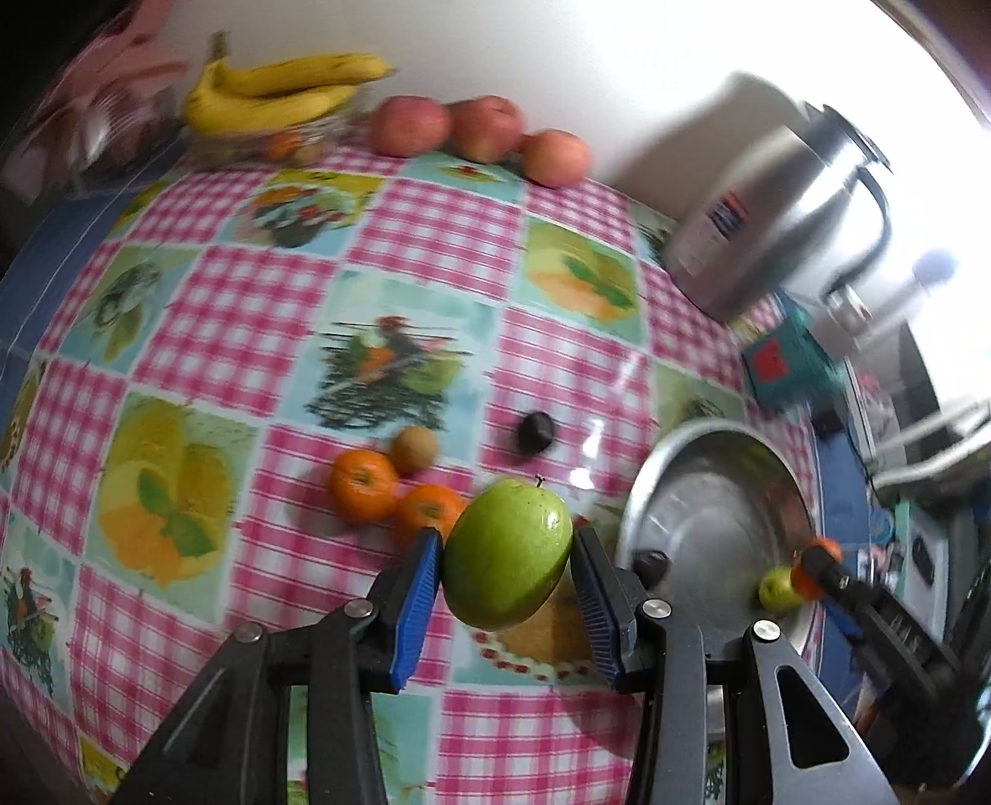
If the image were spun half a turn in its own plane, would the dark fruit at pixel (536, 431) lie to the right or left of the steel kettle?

right

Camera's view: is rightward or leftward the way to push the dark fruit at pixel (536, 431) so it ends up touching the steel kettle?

rightward

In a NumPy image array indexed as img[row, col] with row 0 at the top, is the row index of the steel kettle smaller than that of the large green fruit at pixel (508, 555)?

yes

